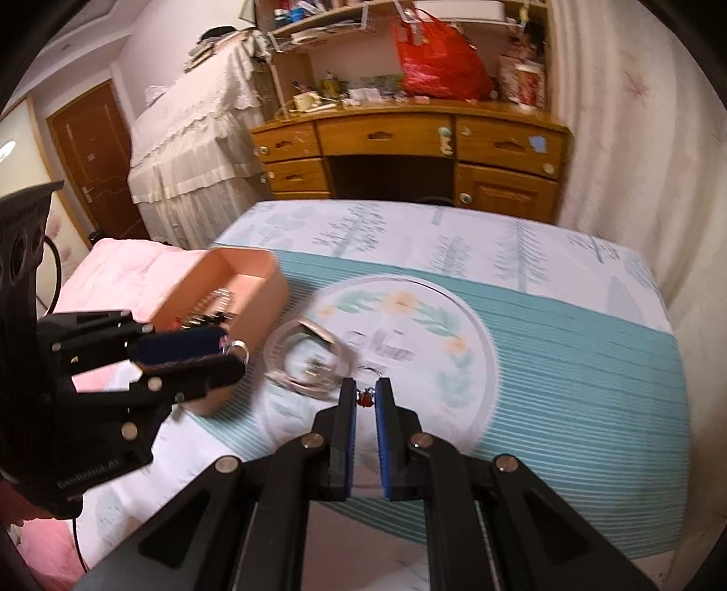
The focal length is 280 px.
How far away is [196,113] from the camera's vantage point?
36.67 inches

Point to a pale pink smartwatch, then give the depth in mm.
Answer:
(306, 364), 230 mm

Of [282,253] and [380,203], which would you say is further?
[380,203]

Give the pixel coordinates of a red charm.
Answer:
(365, 399)

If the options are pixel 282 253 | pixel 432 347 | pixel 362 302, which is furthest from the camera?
pixel 282 253

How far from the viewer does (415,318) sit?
24.2 cm

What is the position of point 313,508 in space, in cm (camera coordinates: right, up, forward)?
(-3.4, -13.1, 15.1)

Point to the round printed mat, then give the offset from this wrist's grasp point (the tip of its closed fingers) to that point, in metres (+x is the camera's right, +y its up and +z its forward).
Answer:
(459, 364), offset (0.073, -0.004, 0.077)

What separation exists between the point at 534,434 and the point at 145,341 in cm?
25.1

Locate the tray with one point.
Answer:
(255, 277)

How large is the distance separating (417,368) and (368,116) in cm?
86.1

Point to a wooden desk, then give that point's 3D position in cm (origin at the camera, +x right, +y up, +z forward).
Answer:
(409, 150), at (14.5, 52.4, 78.2)

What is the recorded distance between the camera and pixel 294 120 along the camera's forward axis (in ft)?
2.73

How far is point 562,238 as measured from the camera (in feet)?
0.92

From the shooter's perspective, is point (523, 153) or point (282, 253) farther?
point (523, 153)

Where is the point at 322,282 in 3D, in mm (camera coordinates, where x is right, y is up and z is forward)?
(-45, 33, 293)

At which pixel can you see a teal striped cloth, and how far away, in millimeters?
(568, 364), 183 millimeters

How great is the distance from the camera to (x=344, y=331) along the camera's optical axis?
246 mm

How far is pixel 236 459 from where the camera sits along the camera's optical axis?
0.07 meters

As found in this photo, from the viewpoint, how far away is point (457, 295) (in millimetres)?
251

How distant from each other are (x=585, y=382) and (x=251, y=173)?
4.532ft

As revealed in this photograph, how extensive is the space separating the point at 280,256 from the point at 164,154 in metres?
1.60

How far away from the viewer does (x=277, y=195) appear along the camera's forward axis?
3.825ft
